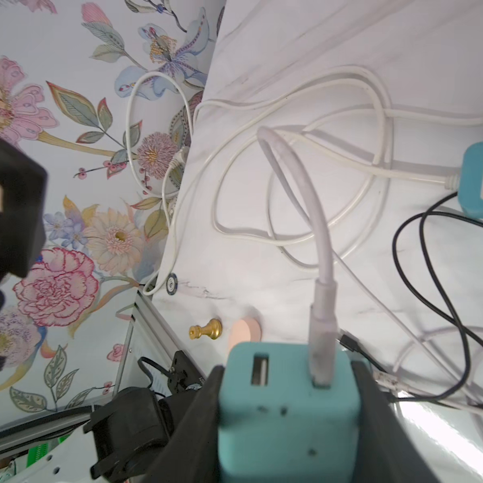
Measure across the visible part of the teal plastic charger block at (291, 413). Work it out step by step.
Physical span ≈ 3.8 cm
Opposite edges: (220, 412), (359, 414)
Span in pixels = √((359 − 220)² + (414 − 412)²) = 139 px
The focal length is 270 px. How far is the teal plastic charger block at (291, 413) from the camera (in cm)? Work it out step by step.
Distance = focal length × physical span ÷ span in pixels = 270 × 3.8 ÷ 139 = 7.4 cm
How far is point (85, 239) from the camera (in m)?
0.533
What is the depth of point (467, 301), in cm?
22.2
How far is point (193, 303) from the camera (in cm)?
47.9
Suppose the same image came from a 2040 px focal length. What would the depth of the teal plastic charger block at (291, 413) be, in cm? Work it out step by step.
Distance = focal length × physical span ÷ span in pixels = 2040 × 3.8 ÷ 139 = 55.8 cm
